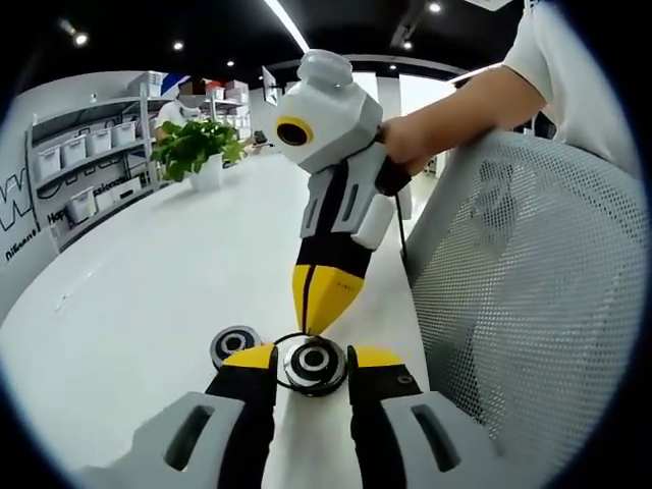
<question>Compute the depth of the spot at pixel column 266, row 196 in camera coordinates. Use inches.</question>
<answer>21.2</answer>
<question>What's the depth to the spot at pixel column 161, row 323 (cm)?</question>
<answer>17.4</answer>
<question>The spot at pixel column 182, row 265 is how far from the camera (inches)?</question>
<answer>10.7</answer>
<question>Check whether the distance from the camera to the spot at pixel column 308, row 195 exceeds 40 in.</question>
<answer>No.</answer>
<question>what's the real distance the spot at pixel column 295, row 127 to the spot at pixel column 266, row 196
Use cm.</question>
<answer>43.5</answer>
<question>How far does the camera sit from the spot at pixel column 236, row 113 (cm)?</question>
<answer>355.8</answer>
